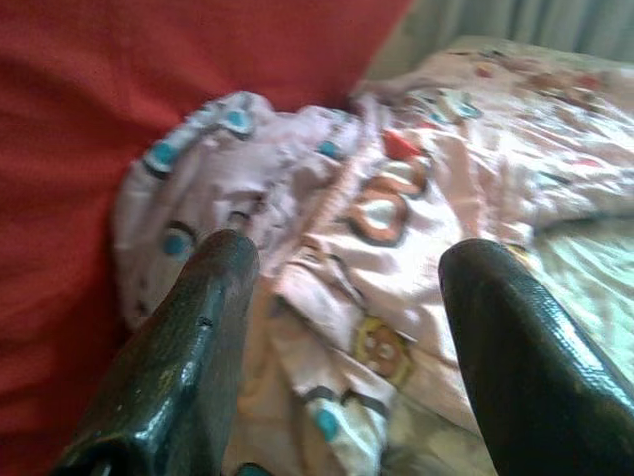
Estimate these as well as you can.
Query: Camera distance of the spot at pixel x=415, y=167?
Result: I'd say 19.0 inches.
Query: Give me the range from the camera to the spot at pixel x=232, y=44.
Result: It's roughly 17.6 inches from the lens.
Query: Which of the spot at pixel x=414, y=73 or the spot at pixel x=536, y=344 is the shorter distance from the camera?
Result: The spot at pixel x=536, y=344 is nearer.
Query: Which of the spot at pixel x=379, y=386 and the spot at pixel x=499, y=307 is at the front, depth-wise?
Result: Should be the spot at pixel x=499, y=307.
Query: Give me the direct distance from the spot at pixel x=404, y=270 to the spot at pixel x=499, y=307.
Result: I get 12.7 inches.
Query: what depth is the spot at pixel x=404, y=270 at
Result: Close to 15.3 inches.
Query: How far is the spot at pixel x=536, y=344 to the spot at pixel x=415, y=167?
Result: About 17.4 inches, straight-line.
